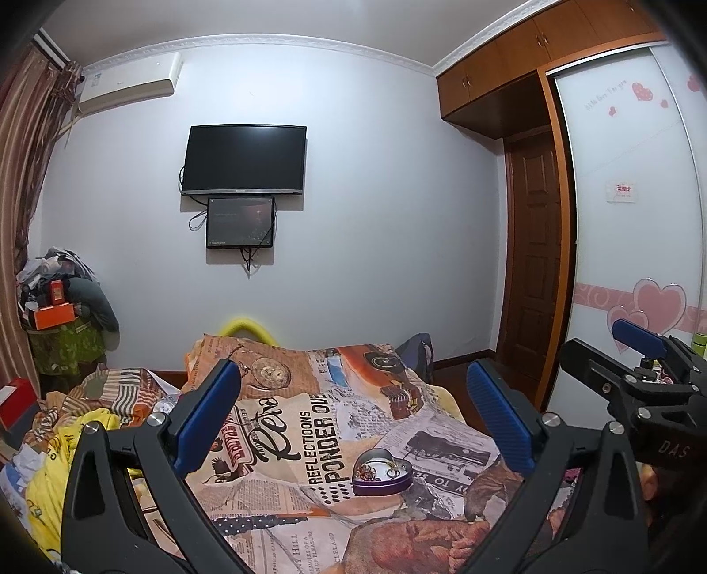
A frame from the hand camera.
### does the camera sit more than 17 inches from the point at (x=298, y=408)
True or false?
True

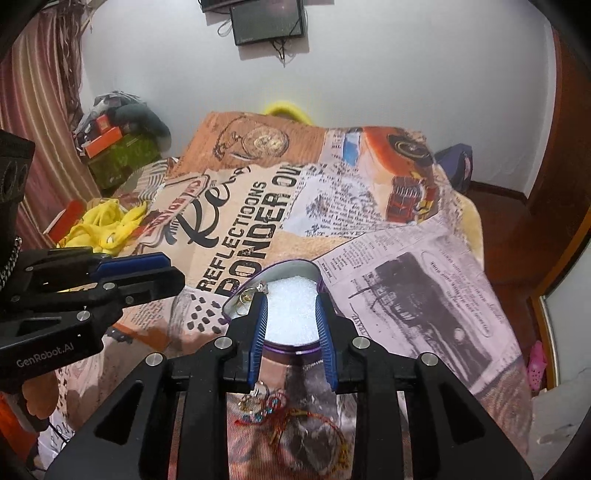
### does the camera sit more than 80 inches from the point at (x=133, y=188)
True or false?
False

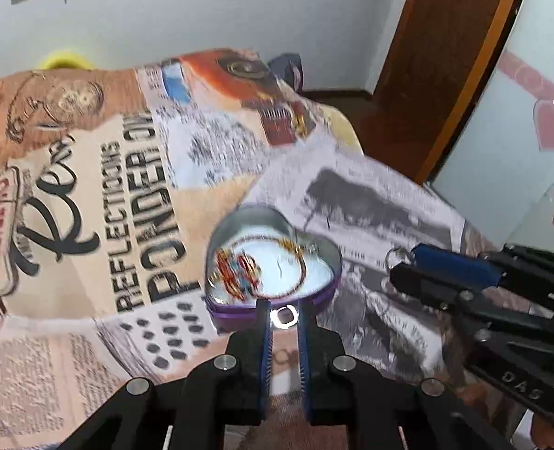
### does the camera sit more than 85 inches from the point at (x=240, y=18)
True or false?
False

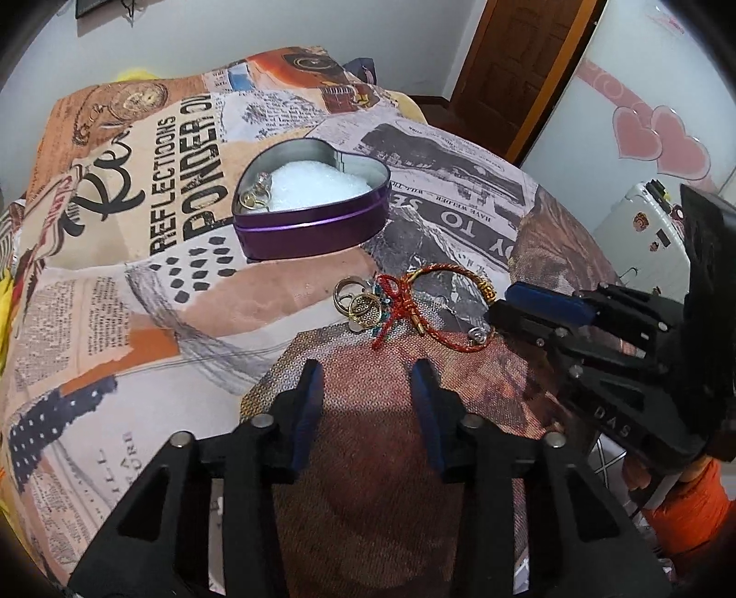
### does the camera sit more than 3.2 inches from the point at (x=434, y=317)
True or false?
True

